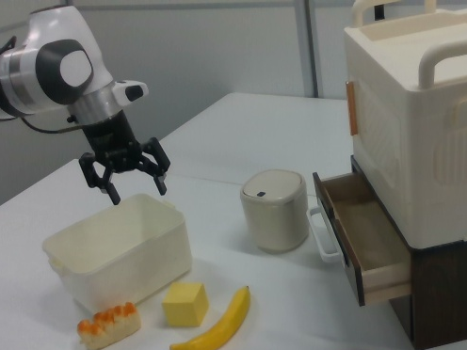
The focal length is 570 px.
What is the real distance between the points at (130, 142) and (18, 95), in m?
0.206
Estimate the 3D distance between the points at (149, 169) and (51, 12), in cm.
29.2
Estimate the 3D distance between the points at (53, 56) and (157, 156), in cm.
24.7
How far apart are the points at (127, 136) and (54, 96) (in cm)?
17.5
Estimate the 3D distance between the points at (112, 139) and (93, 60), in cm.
13.0
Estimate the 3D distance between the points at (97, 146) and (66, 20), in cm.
20.5
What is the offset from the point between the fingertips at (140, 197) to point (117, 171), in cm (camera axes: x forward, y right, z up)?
-4.2, -3.1, 4.3
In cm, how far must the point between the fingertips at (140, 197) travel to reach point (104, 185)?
6.8
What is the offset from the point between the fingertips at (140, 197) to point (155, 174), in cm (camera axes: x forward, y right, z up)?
-4.3, 3.8, 3.8
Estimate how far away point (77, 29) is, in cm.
86.8
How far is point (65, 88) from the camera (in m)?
0.816
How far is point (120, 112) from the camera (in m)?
0.983
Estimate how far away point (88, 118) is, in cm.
92.4
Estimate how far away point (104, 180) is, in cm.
102.7
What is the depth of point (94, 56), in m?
0.897
